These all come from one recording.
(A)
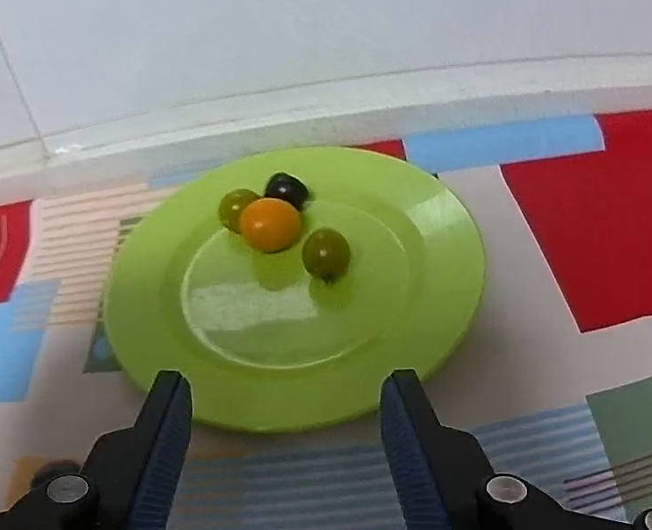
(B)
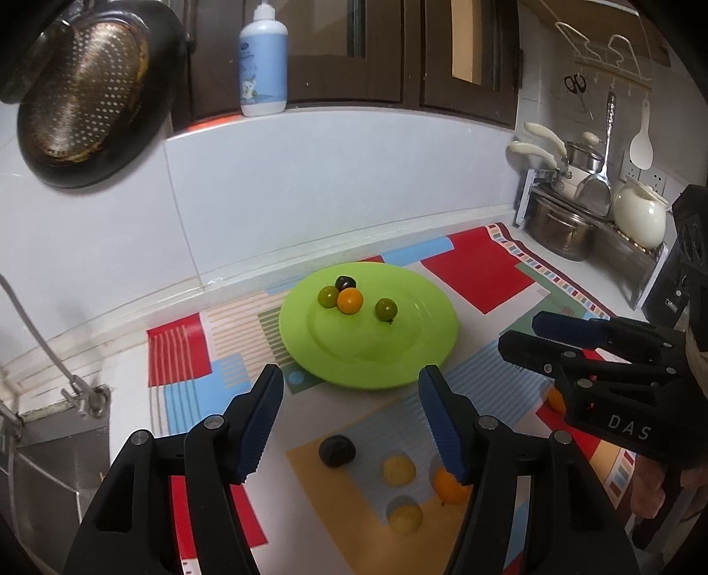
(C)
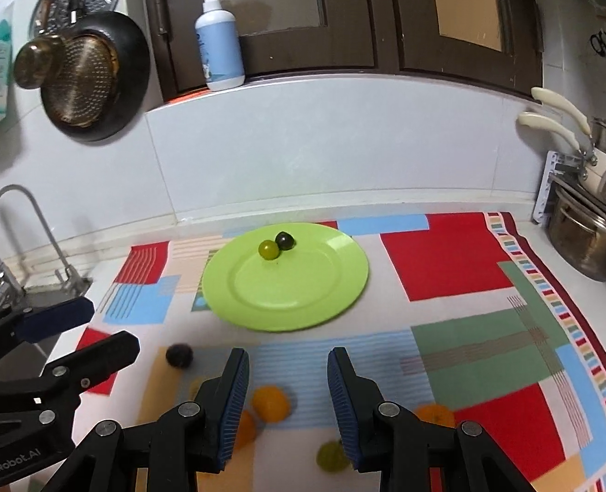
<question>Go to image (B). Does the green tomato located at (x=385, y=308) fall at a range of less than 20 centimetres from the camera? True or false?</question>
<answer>False</answer>
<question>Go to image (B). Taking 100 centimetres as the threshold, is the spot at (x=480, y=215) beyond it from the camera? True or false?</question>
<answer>False</answer>
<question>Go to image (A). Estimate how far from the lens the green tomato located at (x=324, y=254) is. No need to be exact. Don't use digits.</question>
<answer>Thirty centimetres</answer>
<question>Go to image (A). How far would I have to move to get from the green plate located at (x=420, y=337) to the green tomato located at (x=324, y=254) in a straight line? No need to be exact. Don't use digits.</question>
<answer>Seven centimetres</answer>
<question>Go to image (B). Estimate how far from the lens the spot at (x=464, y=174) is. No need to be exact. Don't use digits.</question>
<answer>Forty-five centimetres</answer>
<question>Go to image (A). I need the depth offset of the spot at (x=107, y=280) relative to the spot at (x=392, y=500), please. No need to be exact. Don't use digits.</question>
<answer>Nine centimetres</answer>
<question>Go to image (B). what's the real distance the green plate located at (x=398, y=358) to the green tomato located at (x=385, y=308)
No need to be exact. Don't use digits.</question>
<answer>Seven centimetres</answer>
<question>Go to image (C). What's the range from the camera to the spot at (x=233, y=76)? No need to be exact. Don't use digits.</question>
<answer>Thirty-six centimetres</answer>
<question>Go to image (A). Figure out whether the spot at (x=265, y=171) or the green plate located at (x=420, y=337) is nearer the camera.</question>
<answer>The green plate located at (x=420, y=337)</answer>
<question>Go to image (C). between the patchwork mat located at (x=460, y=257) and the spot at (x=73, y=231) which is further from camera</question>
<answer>The spot at (x=73, y=231)</answer>
